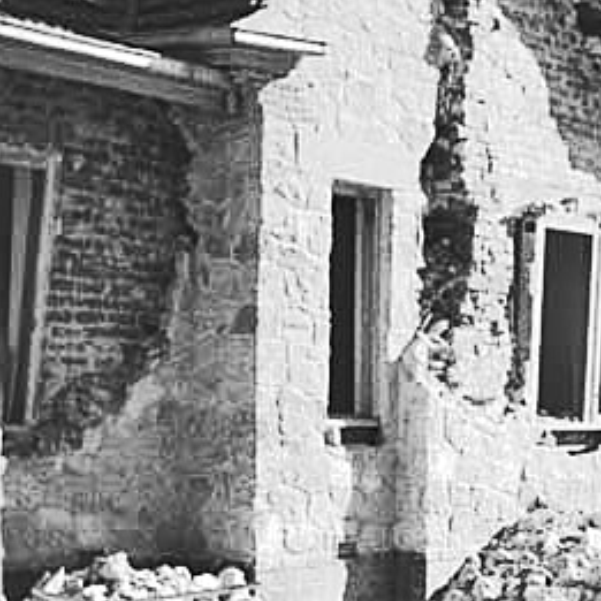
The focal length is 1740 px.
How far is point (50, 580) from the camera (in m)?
10.523
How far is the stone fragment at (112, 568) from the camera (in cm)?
1072.7
